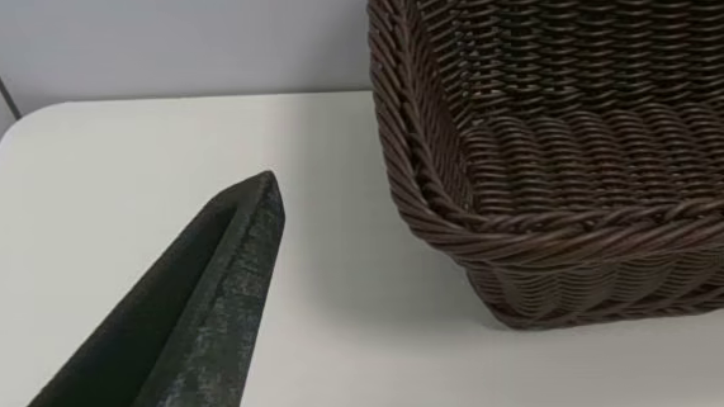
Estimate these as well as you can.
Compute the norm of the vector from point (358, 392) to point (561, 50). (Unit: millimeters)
about 203 mm
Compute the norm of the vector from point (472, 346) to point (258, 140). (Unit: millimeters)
about 180 mm
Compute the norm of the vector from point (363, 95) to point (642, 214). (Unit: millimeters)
about 245 mm
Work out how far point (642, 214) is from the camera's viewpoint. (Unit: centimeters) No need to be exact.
about 26 cm
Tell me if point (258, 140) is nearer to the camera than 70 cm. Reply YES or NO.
YES
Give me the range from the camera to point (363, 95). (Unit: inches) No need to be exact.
about 19 in
